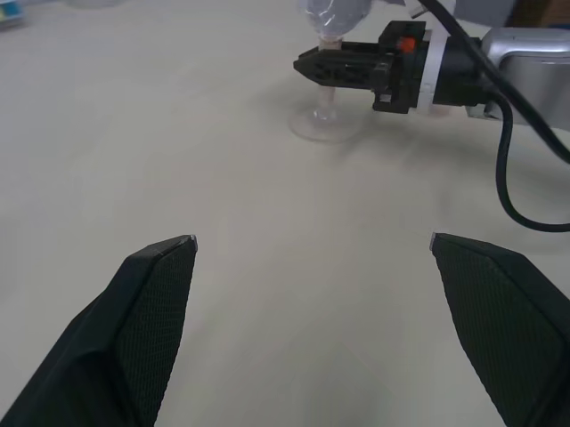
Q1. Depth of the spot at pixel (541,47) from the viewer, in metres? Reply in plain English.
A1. The distance between the camera and the spot at pixel (541,47) comes out to 0.222 meters.

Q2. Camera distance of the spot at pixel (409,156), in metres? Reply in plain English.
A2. From where the picture was taken, the spot at pixel (409,156) is about 0.314 meters away.

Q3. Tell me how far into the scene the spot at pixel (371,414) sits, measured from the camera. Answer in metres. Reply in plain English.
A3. The estimated depth of the spot at pixel (371,414) from the camera is 0.145 meters.

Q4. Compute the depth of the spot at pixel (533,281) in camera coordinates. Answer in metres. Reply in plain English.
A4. In camera coordinates, the spot at pixel (533,281) has a depth of 0.068 meters.

